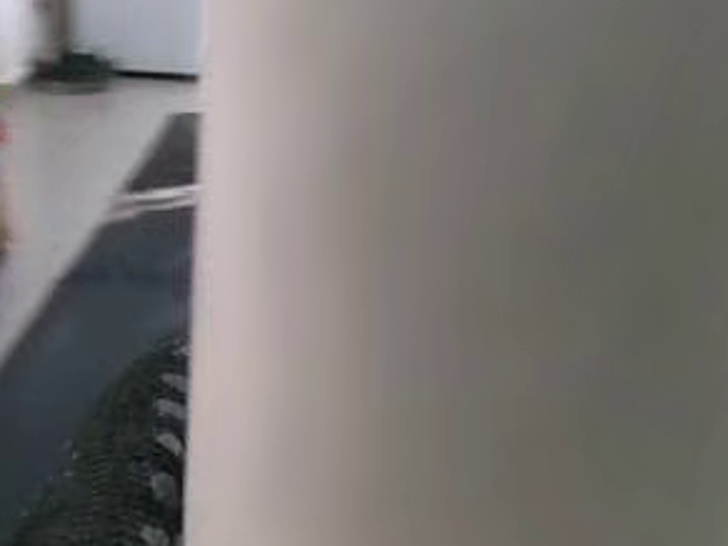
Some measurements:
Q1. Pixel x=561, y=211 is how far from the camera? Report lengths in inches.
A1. About 2.0in from the camera.

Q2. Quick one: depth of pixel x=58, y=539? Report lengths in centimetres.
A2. Looks like 6.5cm.

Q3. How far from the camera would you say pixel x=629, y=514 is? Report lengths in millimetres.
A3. 55mm from the camera.

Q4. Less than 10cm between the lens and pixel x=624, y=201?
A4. Yes

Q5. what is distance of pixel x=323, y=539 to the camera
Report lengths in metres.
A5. Pixel x=323, y=539 sits about 0.058m away.

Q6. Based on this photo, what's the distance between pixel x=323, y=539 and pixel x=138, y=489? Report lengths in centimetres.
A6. That's roughly 1.7cm.

